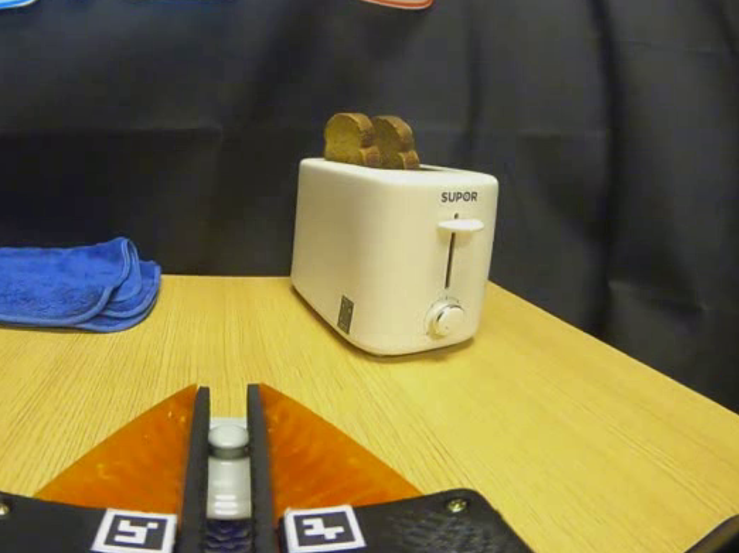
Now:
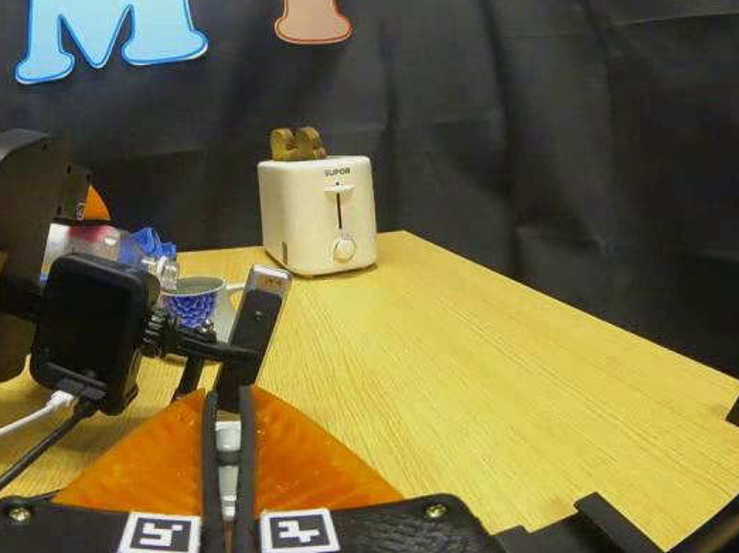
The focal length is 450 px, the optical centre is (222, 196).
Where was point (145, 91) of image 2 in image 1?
[142, 35]
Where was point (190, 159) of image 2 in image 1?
[195, 142]
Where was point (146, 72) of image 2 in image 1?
[148, 9]
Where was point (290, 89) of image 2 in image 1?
[347, 62]
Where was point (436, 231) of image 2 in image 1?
[510, 276]
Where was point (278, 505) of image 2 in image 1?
on the gripper
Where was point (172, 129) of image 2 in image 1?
[174, 96]
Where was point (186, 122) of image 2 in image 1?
[196, 87]
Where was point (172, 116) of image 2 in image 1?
[176, 77]
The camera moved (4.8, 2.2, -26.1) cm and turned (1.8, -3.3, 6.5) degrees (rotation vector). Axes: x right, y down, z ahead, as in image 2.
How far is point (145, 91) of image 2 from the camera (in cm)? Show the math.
Same point in image 1: (142, 35)
Lens distortion: too large to triangulate
Depth by eye ≈ 77.5 cm
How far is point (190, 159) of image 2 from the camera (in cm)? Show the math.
Same point in image 1: (195, 142)
Lens distortion: too large to triangulate
Depth by eye ≈ 79.6 cm
